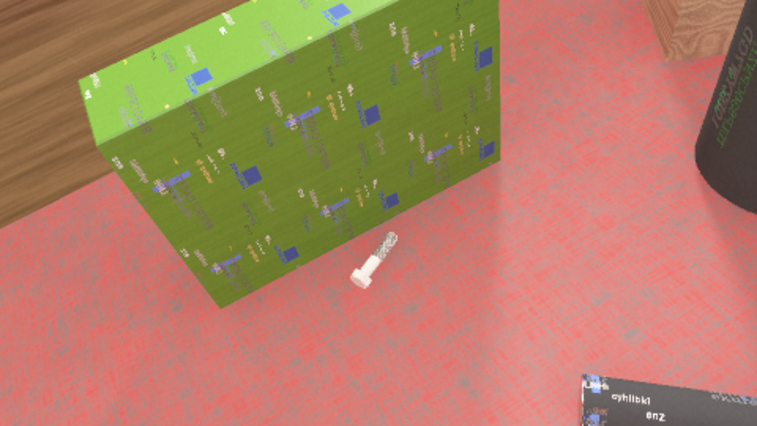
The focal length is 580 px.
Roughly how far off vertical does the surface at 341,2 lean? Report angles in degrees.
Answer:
90°
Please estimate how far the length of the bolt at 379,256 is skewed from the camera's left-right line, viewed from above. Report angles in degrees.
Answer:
56°
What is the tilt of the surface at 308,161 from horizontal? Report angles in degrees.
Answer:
90°
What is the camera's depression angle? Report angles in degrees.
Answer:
50°
